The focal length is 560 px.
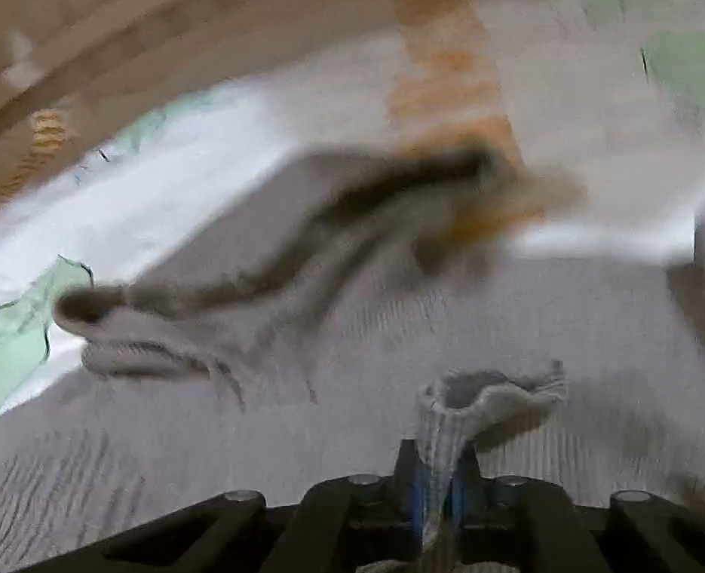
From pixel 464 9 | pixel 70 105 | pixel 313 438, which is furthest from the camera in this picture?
pixel 70 105

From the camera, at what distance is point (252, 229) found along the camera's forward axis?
0.37 m

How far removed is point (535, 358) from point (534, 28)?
450 millimetres

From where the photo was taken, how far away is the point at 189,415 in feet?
0.82

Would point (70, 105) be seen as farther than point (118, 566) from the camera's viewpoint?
Yes

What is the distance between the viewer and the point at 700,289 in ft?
0.60

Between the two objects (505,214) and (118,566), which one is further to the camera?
(505,214)

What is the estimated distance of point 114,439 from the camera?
0.25 metres

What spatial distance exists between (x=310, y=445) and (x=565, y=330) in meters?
0.11

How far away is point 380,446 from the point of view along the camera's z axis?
198 mm

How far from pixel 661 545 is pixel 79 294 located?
324mm

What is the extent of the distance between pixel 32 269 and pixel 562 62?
59.2 cm

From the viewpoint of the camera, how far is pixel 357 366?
0.782 feet

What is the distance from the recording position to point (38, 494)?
0.24m

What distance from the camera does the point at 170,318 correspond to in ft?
0.97

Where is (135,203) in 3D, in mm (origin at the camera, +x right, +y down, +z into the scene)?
(-233, -90, 570)

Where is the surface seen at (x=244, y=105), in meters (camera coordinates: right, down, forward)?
(-0.131, -0.212, 0.635)

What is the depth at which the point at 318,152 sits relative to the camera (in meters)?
0.43

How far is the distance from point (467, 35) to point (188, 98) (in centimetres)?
43.1

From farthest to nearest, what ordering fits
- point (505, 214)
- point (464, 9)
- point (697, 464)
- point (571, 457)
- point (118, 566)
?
point (464, 9) > point (505, 214) > point (571, 457) > point (697, 464) > point (118, 566)

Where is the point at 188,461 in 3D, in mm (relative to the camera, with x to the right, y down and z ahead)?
(-71, 72, 225)

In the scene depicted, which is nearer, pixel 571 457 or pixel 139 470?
pixel 571 457

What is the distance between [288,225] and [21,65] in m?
1.18
